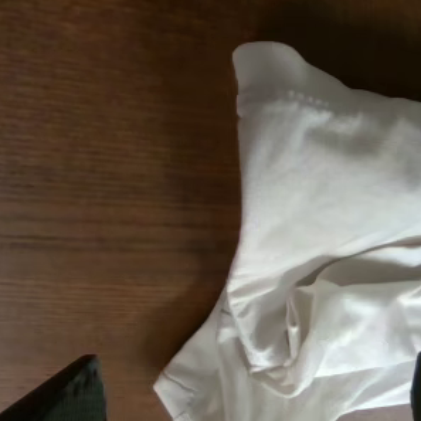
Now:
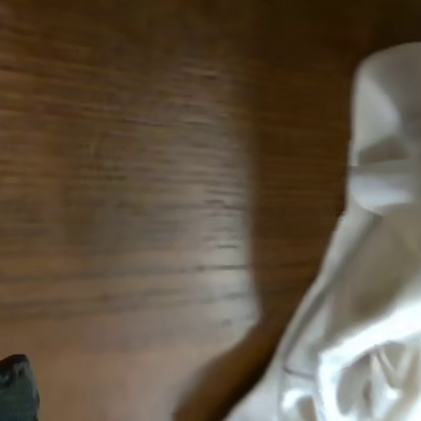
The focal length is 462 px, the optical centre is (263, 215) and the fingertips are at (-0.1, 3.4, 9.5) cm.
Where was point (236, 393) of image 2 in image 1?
[189, 330]
